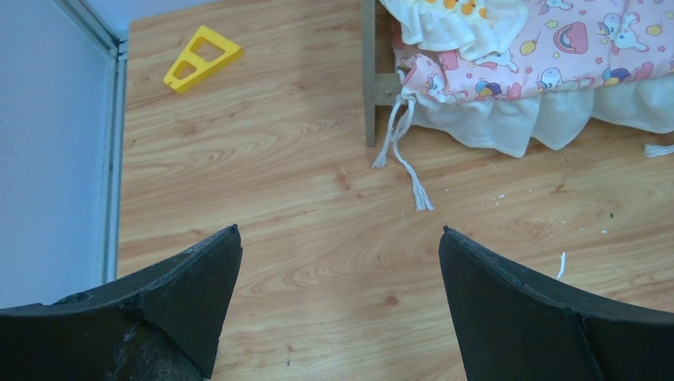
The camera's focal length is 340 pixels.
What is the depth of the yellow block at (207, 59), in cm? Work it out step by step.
Actual size: about 11.1 cm
Edge pixels: (186, 90), (223, 37)
Apparent size = sqrt((223 - 186)^2 + (90 - 37)^2) = 65 px
Depth = focal length * actual size / apparent size = 340 * 11.1 / 65 = 58.1 cm
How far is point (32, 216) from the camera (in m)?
0.42
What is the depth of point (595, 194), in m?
0.44
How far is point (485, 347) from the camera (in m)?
0.10
